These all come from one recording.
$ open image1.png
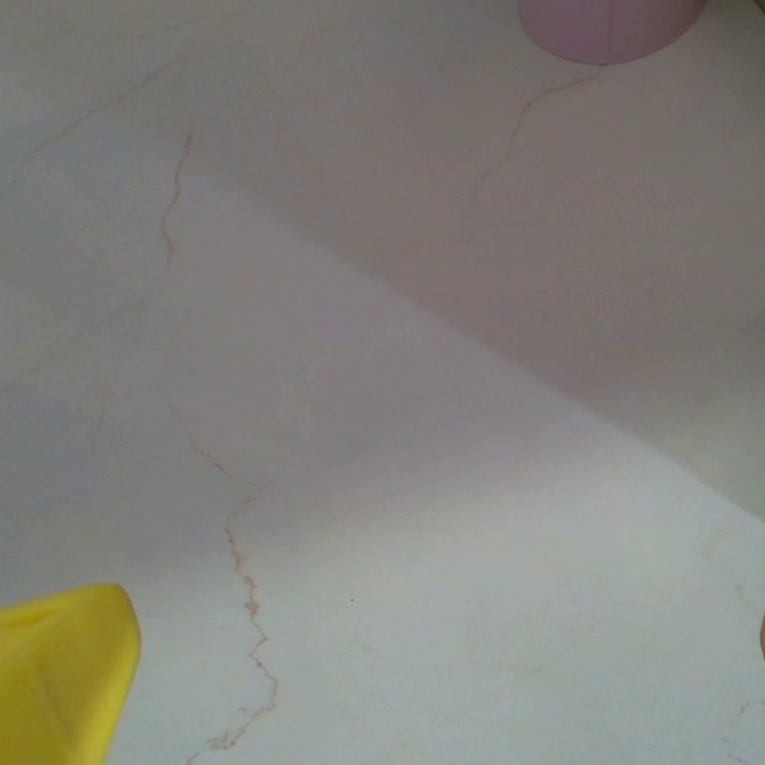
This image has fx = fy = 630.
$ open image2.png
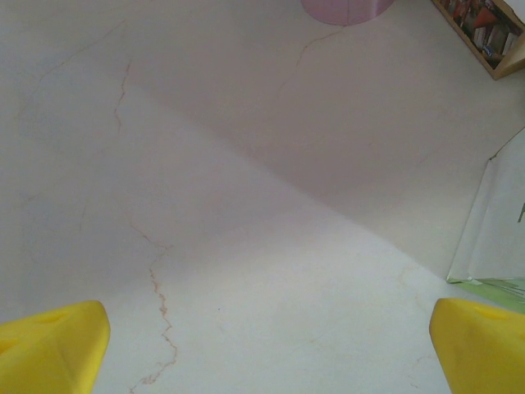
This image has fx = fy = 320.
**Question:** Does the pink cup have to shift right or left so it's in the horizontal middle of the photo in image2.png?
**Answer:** left

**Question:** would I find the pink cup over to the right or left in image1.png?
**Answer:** right

